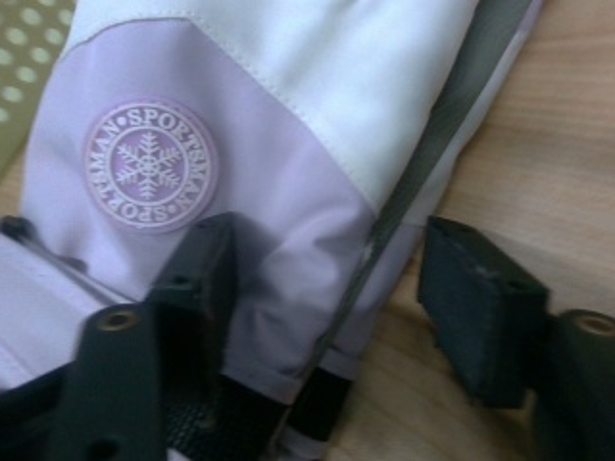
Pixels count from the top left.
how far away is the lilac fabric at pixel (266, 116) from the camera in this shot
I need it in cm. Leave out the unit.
9.9
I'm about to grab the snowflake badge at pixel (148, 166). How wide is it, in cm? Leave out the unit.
3.2
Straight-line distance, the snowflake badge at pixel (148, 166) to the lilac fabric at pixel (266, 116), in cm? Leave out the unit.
3.0
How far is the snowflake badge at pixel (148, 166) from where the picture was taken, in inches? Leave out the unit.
3.9
